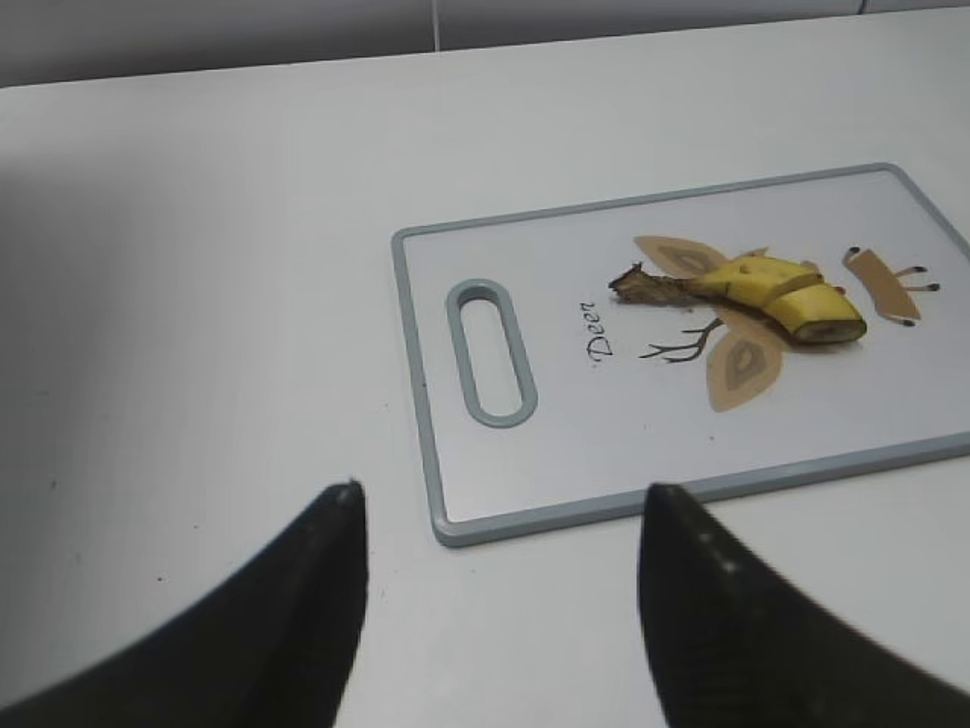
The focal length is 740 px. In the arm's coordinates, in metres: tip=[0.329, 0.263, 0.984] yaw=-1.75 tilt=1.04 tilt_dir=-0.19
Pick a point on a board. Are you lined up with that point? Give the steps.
Board: pixel (584, 423)
Spot straight below the gripper: below the image
Gap right in the image: about 0.052 m
Gap up in the image: about 0.167 m
Image right, in the arm's axes = (cos(yaw), sin(yaw)) = (cos(-1.75), sin(-1.75)) = (-0.178, -0.984)
Image up, in the arm's axes = (-sin(yaw), cos(yaw)) = (0.984, -0.178)
Move = gap right * image right + gap up * image up = 0.052 * (-0.178, -0.984) + 0.167 * (0.984, -0.178) = (0.155, -0.081) m
Target = tip + move = (0.329, 0.263) + (0.155, -0.081) = (0.484, 0.182) m
Length of the move = sqrt(0.155^2 + (-0.081)^2) = 0.175 m
Lined up (within 0.02 m)? 0.175 >= 0.02, so no
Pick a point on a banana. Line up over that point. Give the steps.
Banana: pixel (785, 288)
Spot straight below the gripper: below the image
Gap right in the image: about 0.169 m
Gap up in the image: about 0.242 m
Image right, in the arm's axes = (cos(yaw), sin(yaw)) = (cos(-1.75), sin(-1.75)) = (-0.178, -0.984)
Image up, in the arm's axes = (-sin(yaw), cos(yaw)) = (0.984, -0.178)
Move = gap right * image right + gap up * image up = 0.169 * (-0.178, -0.984) + 0.242 * (0.984, -0.178) = (0.208, -0.209) m
Target = tip + move = (0.329, 0.263) + (0.208, -0.209) = (0.537, 0.054) m
Length of the move = sqrt(0.208^2 + (-0.209)^2) = 0.295 m
Lined up before moving (within 0.02 m)? 0.295 >= 0.02, so no
